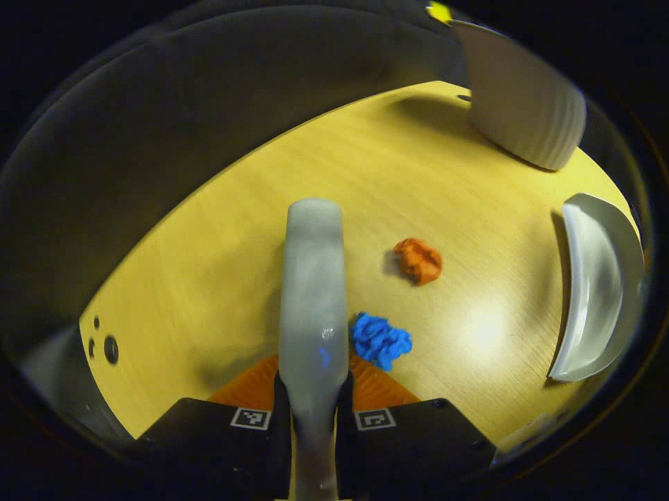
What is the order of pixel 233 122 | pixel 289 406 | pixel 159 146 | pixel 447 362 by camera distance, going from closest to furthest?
pixel 289 406 < pixel 447 362 < pixel 159 146 < pixel 233 122

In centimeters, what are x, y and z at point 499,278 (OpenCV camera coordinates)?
(14.6, 2.6, 15.5)

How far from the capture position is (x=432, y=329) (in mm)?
147

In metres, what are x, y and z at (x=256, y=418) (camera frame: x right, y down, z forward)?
(-0.027, 0.072, 0.057)

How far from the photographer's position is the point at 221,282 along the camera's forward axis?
0.184 metres

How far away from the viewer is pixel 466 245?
173 millimetres

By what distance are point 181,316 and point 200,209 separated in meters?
0.148

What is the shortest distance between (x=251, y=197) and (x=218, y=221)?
48 millimetres

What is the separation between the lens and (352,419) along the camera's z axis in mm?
64

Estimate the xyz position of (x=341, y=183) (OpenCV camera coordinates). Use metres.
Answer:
(0.008, -0.079, 0.221)

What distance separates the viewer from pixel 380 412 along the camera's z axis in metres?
0.066

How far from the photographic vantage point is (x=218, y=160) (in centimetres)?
25.2

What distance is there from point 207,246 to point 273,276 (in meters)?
0.090

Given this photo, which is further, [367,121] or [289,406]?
[367,121]

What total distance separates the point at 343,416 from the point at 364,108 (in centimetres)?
41.6

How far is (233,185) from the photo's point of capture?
0.243 m

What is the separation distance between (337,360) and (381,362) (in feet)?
0.141

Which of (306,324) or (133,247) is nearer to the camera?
(306,324)

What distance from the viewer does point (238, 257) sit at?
19.4cm

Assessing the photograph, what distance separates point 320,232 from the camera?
0.140 meters

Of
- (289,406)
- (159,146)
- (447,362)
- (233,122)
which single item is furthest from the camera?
(233,122)

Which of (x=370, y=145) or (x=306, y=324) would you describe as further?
(x=370, y=145)

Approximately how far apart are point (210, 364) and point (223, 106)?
328mm
